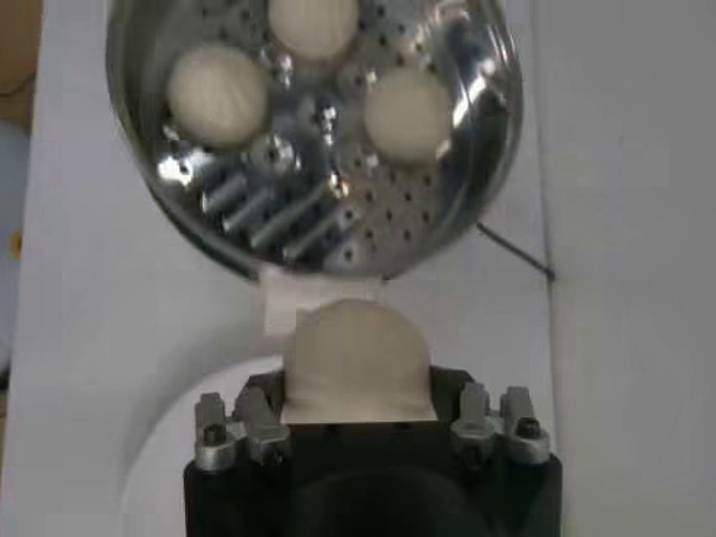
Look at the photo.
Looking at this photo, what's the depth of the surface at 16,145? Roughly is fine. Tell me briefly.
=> Depth: 0.96 metres.
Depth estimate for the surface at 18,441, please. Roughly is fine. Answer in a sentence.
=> I'd estimate 0.45 metres.
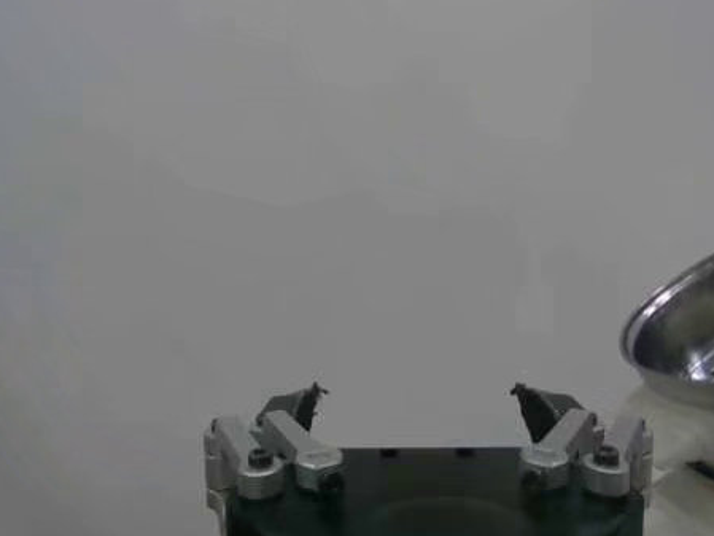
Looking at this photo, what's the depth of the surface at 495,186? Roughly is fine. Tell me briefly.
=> Depth: 0.59 metres.
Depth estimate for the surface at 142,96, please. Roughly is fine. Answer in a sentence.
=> I'd estimate 0.60 metres.
